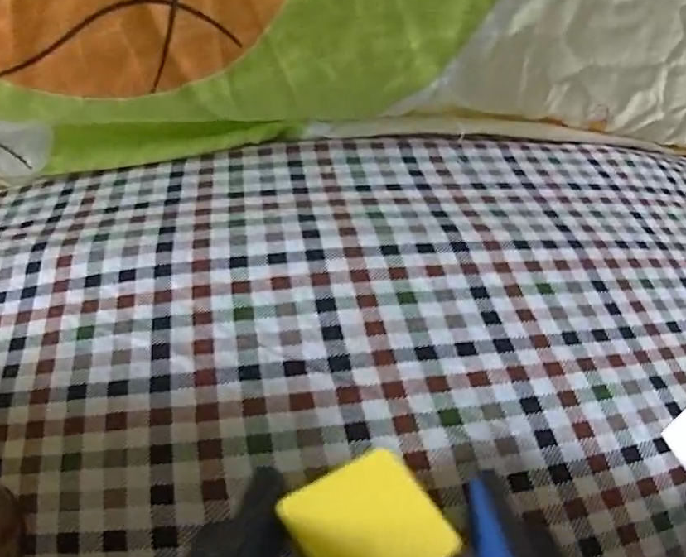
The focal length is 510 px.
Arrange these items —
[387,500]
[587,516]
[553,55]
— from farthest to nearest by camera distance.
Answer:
[553,55] → [587,516] → [387,500]

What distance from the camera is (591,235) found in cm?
21.1

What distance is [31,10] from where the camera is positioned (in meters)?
0.137

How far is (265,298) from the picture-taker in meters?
0.170

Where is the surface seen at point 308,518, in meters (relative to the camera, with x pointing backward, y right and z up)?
(-0.096, -0.008, -0.049)

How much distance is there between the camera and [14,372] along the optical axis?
0.141m

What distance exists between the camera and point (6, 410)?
13.1 centimetres

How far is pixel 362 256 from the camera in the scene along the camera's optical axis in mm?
187

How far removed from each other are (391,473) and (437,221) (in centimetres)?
12.7

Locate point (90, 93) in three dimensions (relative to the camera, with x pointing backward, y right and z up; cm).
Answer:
(-17.2, -9.8, 7.5)

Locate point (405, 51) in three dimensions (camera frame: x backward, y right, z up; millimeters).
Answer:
(-203, 25, 99)

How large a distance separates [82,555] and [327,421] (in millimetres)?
78

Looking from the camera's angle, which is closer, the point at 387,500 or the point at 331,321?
the point at 387,500

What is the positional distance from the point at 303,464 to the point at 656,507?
106mm

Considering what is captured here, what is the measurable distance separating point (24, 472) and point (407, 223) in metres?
0.164

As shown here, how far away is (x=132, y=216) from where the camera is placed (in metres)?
0.199

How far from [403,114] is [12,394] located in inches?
7.83

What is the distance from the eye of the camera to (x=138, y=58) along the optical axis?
0.168 m

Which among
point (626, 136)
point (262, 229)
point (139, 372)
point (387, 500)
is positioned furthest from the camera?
point (626, 136)

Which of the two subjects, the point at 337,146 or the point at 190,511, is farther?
the point at 337,146

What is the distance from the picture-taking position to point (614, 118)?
26.4cm

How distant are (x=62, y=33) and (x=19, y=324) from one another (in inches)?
4.16

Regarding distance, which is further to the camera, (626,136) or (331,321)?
(626,136)
